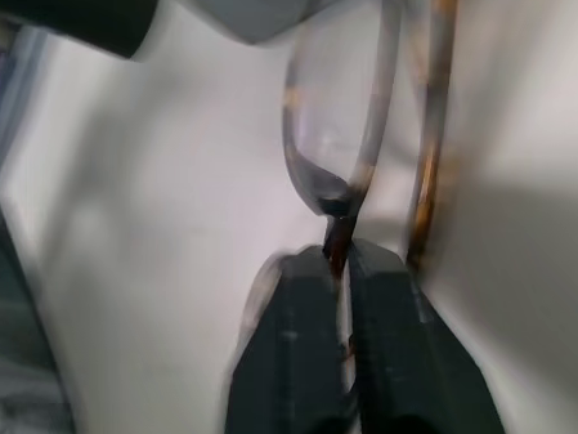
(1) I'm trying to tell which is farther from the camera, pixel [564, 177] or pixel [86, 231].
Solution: pixel [86, 231]
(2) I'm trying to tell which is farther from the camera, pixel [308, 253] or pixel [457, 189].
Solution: pixel [457, 189]
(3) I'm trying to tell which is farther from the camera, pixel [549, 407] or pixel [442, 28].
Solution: pixel [442, 28]
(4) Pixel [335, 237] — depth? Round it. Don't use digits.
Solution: ten centimetres
